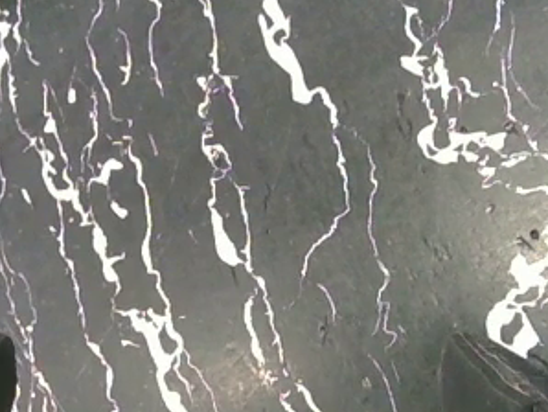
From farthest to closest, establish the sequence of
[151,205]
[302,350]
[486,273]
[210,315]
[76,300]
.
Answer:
[76,300]
[151,205]
[210,315]
[302,350]
[486,273]

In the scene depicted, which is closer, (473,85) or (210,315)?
(473,85)

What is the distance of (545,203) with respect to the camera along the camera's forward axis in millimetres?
239

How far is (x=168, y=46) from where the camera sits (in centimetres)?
33.5

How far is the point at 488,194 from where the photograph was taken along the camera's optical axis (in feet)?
0.818

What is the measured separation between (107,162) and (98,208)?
23 millimetres

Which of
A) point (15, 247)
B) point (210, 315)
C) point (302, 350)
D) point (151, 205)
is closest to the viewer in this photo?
point (302, 350)

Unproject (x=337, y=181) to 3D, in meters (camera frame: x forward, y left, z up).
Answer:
(0.282, -0.024, 0.009)

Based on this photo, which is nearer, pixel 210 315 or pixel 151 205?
pixel 210 315

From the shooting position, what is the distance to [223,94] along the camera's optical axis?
1.036 feet

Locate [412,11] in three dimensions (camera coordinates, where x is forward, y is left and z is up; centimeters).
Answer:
(27.0, -5.1, 7.0)

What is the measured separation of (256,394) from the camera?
0.294m

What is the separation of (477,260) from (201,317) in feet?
0.405

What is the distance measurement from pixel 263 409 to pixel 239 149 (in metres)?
0.108

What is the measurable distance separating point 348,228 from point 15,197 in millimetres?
200

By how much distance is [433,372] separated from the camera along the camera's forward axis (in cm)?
25.4

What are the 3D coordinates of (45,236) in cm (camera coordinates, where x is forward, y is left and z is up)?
(37.2, 11.8, -1.6)

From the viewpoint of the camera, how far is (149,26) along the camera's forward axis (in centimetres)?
34.2

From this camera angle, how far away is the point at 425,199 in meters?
0.262

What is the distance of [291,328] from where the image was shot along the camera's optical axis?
28.8 cm

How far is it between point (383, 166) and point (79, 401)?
0.193 meters

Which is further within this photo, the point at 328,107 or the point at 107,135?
the point at 107,135

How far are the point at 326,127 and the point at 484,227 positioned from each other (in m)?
0.074
